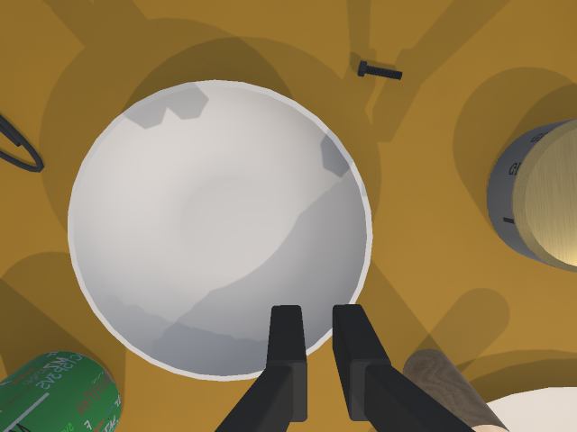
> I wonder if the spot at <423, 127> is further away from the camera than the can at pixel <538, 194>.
Yes.
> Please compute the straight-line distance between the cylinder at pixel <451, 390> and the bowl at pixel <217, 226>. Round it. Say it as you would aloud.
Sixteen centimetres.
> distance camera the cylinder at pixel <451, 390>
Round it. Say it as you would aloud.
Nineteen centimetres.
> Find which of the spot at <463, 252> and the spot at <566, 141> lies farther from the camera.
The spot at <463, 252>.
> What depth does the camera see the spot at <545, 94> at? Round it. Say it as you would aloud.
Twenty-two centimetres.
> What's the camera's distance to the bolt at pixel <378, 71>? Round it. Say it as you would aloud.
Twenty-one centimetres.
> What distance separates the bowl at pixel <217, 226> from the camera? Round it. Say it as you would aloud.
Twenty-three centimetres.
